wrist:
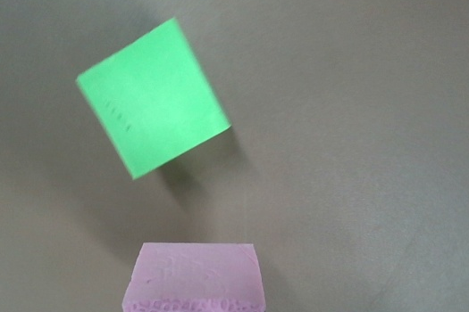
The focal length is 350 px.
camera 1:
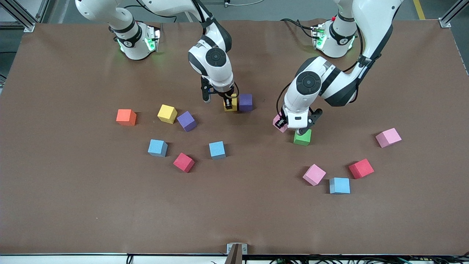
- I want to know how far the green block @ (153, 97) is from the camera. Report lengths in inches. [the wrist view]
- 7.1 inches
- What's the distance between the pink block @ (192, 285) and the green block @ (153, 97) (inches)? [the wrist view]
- 3.9 inches
